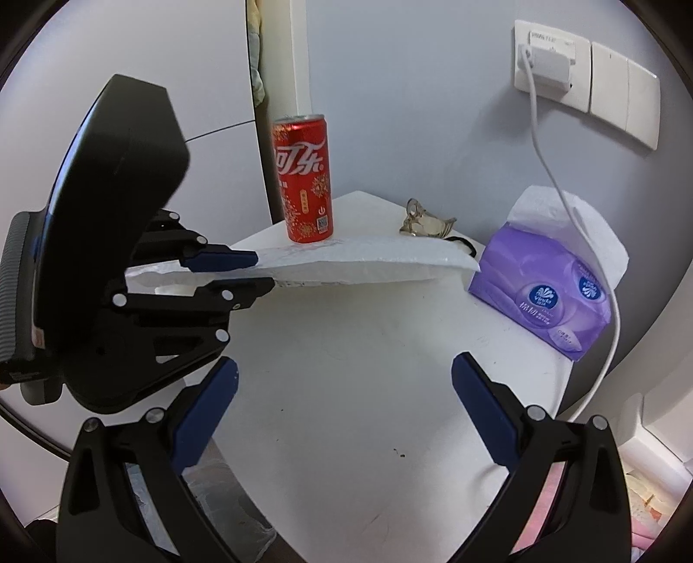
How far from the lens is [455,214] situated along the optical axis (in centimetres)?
32.7

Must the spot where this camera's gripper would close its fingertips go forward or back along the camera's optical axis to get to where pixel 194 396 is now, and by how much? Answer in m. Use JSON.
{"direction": "back", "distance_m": 0.056}

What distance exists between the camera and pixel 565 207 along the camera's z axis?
14.0 cm

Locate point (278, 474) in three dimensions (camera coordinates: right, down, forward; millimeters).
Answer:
(-41, 115, 126)

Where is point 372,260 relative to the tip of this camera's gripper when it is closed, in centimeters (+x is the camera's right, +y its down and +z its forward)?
(1.5, -5.2, 3.7)

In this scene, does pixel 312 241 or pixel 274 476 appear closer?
pixel 274 476

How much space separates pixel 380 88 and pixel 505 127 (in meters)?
0.183

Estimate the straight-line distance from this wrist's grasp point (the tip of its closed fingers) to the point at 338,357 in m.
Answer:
0.068

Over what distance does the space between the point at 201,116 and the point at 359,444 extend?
0.473 m

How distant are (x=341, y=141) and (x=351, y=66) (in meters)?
0.135

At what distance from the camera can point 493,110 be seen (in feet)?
0.696

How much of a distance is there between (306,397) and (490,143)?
0.317 meters

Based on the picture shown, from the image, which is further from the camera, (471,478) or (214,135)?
(214,135)

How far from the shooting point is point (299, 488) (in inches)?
4.74

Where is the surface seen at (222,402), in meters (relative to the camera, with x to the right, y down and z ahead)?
(-0.048, 0.046, 0.088)

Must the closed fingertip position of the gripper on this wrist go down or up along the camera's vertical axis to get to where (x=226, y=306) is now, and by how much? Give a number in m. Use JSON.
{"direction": "up", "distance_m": 0.025}

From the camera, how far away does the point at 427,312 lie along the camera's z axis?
226 mm

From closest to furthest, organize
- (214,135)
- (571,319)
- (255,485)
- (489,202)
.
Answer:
(255,485)
(571,319)
(489,202)
(214,135)

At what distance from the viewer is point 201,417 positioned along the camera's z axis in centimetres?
7.1

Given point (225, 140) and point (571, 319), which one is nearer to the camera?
point (571, 319)

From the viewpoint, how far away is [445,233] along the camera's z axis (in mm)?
291

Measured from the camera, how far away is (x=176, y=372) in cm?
9.2

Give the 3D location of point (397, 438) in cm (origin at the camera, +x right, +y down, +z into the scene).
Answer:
(3.3, 9.8, 14.6)

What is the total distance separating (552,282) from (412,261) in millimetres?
123

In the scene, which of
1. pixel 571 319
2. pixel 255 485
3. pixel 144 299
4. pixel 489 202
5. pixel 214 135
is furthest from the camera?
pixel 214 135

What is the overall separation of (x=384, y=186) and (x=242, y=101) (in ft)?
0.948

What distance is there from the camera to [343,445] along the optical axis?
0.471 ft
